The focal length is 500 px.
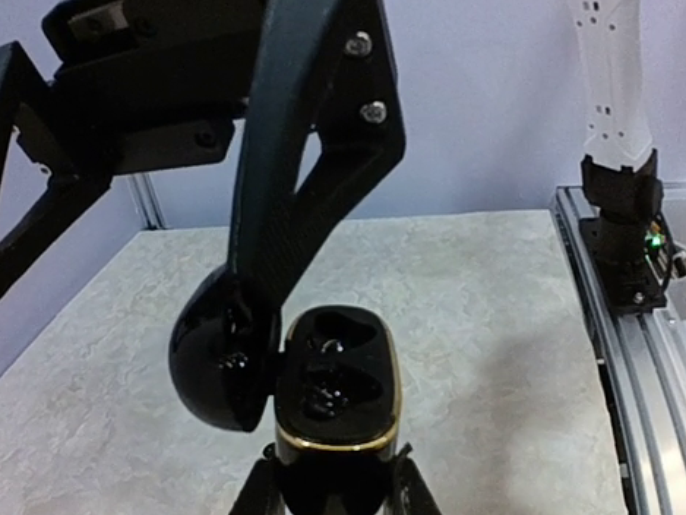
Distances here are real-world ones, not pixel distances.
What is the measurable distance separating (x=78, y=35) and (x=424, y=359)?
1.373ft

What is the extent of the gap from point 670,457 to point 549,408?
0.117 m

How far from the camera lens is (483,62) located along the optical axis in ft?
2.153

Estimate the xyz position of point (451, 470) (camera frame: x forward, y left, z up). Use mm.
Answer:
(366, -86, -169)

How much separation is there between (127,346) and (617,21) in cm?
62.9

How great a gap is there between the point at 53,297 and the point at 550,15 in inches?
32.90

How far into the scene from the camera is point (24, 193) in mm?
618

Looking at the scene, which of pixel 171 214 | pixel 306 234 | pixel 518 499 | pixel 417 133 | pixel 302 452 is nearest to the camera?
pixel 302 452

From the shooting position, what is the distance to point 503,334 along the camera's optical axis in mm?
489

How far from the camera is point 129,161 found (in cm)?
16.9

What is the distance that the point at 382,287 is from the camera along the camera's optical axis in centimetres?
59.8

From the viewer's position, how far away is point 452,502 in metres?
0.340

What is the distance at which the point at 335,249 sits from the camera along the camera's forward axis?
0.692 m

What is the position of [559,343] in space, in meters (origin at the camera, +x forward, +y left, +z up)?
(0.462, -0.215, -0.087)

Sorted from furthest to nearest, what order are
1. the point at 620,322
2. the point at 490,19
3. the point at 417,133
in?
the point at 417,133 > the point at 490,19 > the point at 620,322

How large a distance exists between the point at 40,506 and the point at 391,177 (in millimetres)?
658

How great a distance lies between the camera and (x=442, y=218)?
0.721 meters

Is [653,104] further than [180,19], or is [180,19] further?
[653,104]

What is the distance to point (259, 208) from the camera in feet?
0.287

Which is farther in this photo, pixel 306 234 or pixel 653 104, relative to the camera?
pixel 653 104

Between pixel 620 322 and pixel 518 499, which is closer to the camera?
pixel 518 499

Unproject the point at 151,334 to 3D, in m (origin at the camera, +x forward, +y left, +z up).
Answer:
(0.587, 0.238, -0.098)
